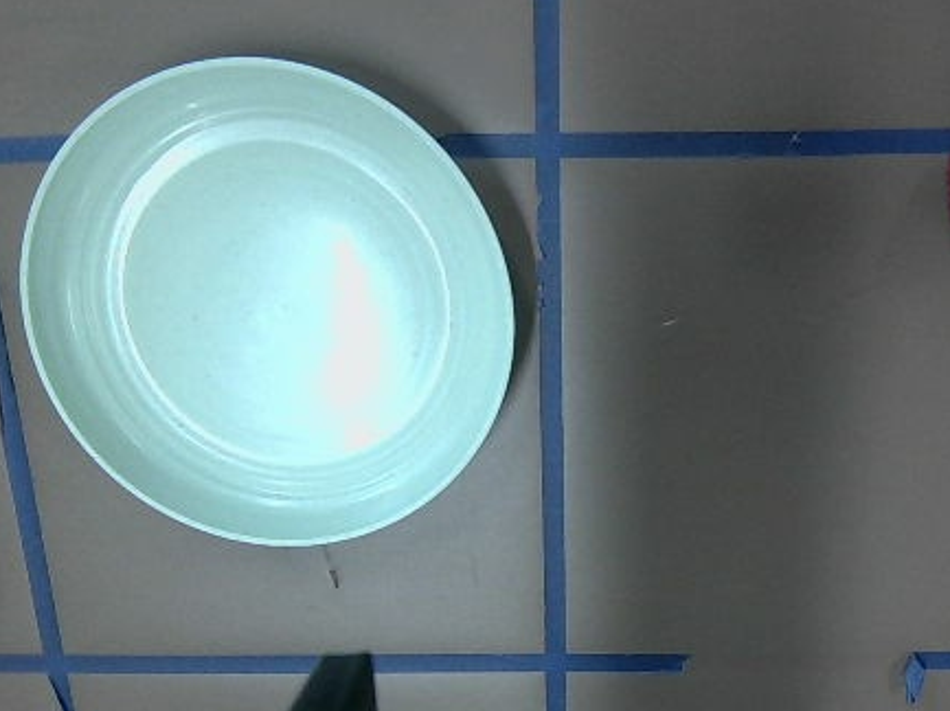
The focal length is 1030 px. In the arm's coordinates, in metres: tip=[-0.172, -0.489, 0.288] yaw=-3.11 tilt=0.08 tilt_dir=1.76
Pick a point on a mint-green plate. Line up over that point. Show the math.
Mint-green plate: pixel (266, 292)
Spot straight below the gripper: (640, 329)
Error right in the image ~ -0.155 m
Error up in the image ~ 0.020 m
Image right, in the arm's axes = (cos(yaw), sin(yaw)) = (cos(-3.11), sin(-3.11)) = (-1.000, -0.032)
Image up, in the arm's axes = (-sin(yaw), cos(yaw)) = (0.032, -1.000)
Move = error right * image right + error up * image up = -0.155 * (-1.000, -0.032) + 0.020 * (0.032, -1.000) = (0.156, -0.015) m
Target = tip + move = (-0.172, -0.489) + (0.156, -0.015) = (-0.016, -0.504) m
Length of the move = sqrt(0.156**2 + (-0.015)**2) = 0.157 m
Already lined up (within 0.02 m)? 0.157 >= 0.02, so no
